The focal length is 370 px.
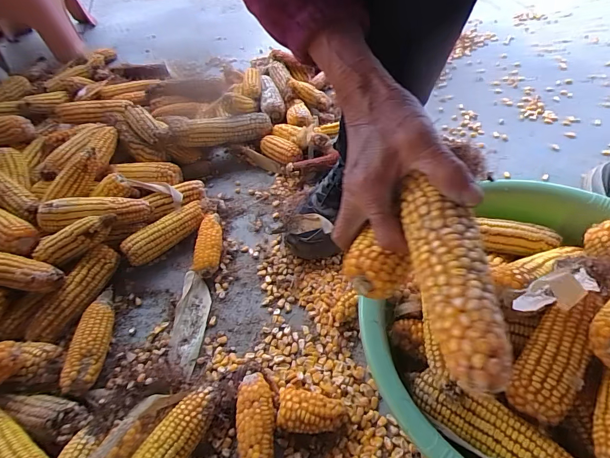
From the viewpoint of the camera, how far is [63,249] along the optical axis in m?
0.520

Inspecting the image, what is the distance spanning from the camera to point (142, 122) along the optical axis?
68.3cm

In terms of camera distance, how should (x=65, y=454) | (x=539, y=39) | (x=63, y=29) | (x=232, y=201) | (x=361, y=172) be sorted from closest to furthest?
(x=361, y=172)
(x=65, y=454)
(x=232, y=201)
(x=539, y=39)
(x=63, y=29)

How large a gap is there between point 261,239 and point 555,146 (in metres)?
0.547

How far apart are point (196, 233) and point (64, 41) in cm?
84.8

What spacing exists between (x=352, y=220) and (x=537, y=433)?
0.228 metres

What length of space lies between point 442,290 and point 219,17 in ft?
4.080

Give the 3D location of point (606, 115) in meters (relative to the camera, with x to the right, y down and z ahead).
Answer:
(0.580, -0.218, 0.716)

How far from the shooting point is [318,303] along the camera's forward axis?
0.500m

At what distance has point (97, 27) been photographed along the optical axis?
1185 mm

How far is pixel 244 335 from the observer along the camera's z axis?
489 mm

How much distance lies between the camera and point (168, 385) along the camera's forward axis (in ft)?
1.419

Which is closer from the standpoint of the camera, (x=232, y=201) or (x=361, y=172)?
(x=361, y=172)

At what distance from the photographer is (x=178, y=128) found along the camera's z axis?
657 mm

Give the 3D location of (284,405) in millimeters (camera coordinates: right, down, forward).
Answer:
(-22, 185, 391)

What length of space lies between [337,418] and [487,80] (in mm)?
778

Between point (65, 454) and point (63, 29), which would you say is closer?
point (65, 454)

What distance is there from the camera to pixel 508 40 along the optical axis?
3.070 ft

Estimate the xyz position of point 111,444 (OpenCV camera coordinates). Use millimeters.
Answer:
(-194, 215, 373)

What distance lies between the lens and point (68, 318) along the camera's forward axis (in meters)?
0.494

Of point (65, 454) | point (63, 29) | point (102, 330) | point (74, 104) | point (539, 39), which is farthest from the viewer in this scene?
point (63, 29)

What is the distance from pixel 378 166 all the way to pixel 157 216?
0.438 metres

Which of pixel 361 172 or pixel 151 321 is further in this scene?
pixel 151 321
